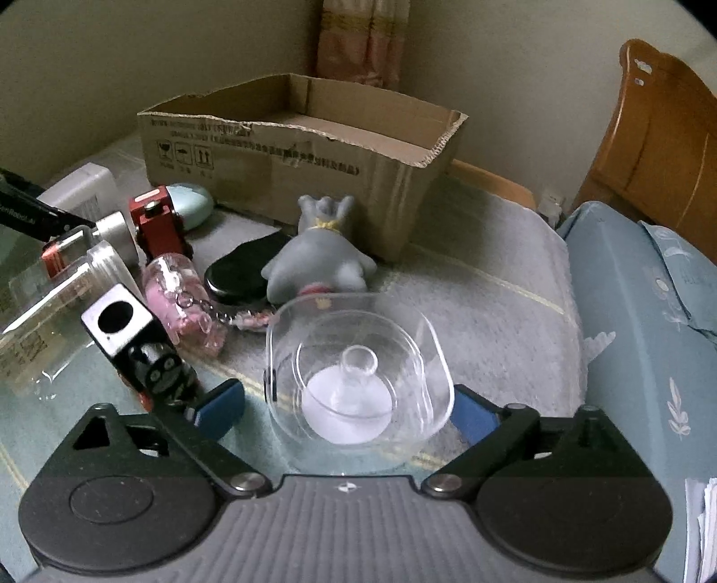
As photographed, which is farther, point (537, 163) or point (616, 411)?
point (537, 163)

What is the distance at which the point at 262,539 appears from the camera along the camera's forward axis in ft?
0.13

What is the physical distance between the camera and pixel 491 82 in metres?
0.84

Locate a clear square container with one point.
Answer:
(358, 367)

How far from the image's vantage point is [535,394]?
17.5cm

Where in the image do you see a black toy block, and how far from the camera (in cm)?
(133, 341), 10.9 cm

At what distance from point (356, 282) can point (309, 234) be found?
4.4cm

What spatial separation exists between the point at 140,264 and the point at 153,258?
41 millimetres

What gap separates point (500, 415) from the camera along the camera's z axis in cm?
9.6

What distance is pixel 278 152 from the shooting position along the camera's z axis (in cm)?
19.8

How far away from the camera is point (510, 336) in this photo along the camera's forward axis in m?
0.20

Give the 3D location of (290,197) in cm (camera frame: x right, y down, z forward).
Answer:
(-4.0, -7.6, 22.0)

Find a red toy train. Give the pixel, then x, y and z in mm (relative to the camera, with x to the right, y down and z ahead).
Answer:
[157,220], at (-108, -50, 163)

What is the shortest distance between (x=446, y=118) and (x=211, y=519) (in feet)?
1.39

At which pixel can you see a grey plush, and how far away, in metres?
(318, 256), 0.168 metres

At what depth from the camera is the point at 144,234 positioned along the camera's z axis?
0.16 metres

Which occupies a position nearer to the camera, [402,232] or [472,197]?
[402,232]

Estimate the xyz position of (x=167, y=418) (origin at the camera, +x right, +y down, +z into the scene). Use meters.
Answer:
(-0.050, 0.031, 0.080)

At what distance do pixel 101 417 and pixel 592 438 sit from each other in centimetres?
13.5

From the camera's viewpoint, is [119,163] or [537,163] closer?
[119,163]

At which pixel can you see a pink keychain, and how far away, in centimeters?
(178, 295), 15.5 centimeters

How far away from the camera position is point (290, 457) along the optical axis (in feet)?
0.42

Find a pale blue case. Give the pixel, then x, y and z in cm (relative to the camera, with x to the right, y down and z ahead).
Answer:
[193,204], at (-11.4, -7.6, 22.0)
